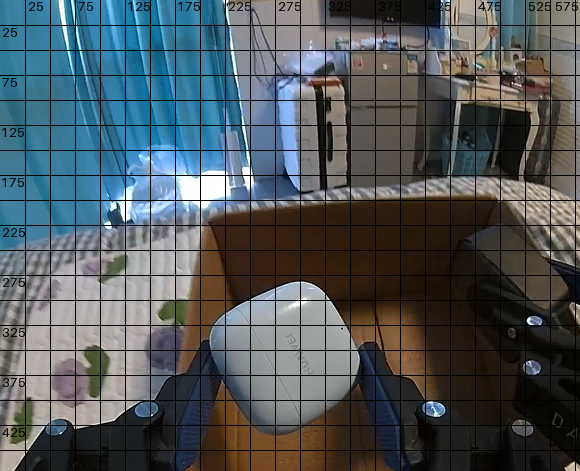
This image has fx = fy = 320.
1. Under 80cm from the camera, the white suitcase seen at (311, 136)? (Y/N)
N.
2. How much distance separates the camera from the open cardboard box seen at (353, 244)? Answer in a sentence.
The open cardboard box seen at (353, 244) sits about 22.9cm away.
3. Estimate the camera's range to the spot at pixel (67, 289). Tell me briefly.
Approximately 29.2cm.
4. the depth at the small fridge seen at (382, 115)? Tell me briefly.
Maybe 155.9cm.
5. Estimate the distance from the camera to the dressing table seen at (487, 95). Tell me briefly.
Somewhere near 143.7cm.
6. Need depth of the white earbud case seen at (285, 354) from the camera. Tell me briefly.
Estimated at 9.5cm.
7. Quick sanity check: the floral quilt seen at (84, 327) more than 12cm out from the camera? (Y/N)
Y.
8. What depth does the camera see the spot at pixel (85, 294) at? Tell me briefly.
Around 28.9cm.
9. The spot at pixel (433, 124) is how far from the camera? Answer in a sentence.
I'd estimate 185.6cm.
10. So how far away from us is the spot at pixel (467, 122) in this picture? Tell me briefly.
184.8cm.
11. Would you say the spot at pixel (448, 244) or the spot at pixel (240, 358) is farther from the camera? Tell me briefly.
Farther: the spot at pixel (448, 244)
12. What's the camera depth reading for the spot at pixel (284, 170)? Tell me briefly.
Looks like 209.4cm.
